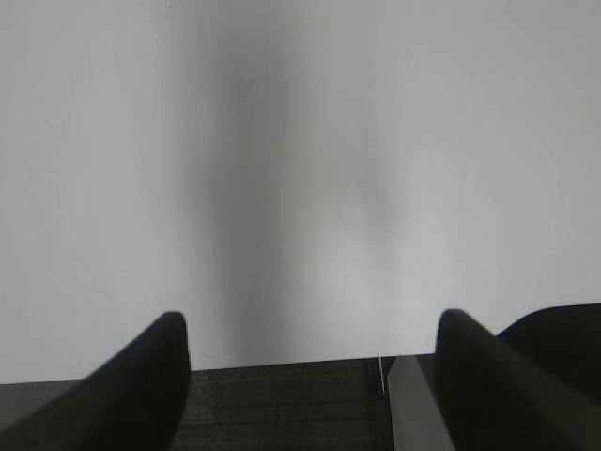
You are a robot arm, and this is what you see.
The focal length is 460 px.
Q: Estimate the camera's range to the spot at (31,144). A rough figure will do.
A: about 29cm
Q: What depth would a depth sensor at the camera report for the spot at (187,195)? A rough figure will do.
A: about 29cm
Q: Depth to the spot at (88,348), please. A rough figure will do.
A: about 30cm
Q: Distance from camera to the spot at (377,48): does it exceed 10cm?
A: yes
